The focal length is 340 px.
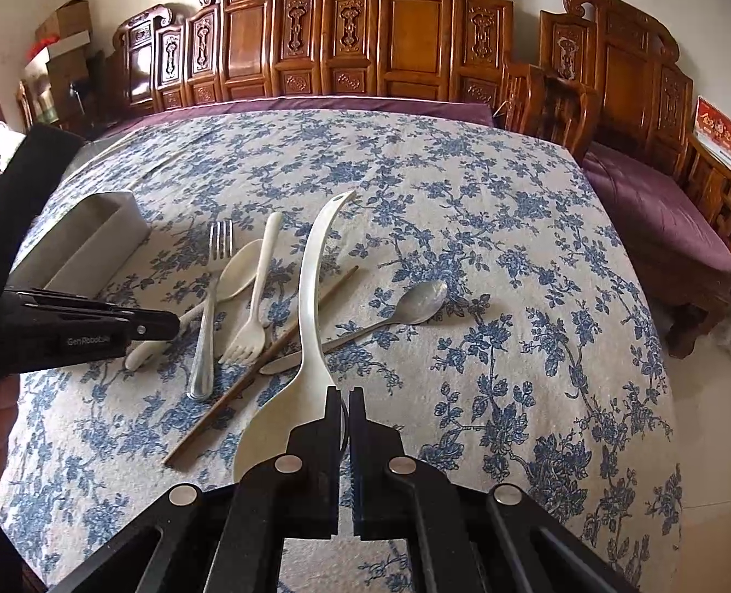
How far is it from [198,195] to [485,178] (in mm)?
370

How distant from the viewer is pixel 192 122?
652mm

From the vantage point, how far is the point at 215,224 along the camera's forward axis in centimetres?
33.5

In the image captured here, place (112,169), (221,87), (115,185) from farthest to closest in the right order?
(221,87) > (112,169) > (115,185)

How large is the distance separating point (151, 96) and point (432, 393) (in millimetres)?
1943

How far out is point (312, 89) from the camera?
115.2cm

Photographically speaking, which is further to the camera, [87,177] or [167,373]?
[87,177]

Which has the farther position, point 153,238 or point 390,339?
point 153,238

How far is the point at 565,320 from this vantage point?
9.59 inches

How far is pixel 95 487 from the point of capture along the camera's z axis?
0.469ft

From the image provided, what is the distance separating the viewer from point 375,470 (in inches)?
3.08

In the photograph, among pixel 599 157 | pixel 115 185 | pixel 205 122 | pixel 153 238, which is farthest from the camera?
pixel 599 157

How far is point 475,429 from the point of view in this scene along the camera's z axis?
0.18 meters

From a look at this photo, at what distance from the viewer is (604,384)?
0.20 m

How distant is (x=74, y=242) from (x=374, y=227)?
1.250ft

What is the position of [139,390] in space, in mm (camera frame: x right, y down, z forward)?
(-164, 67, 198)

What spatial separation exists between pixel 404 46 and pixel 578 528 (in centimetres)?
134.4

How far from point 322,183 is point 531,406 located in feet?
1.06

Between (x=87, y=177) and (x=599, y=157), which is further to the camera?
(x=599, y=157)

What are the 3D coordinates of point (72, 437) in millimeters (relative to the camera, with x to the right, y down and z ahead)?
(-220, 104, 164)

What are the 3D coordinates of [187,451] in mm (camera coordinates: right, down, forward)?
(-109, 96, 172)

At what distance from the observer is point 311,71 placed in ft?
3.62

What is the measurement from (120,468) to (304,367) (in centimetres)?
15.7
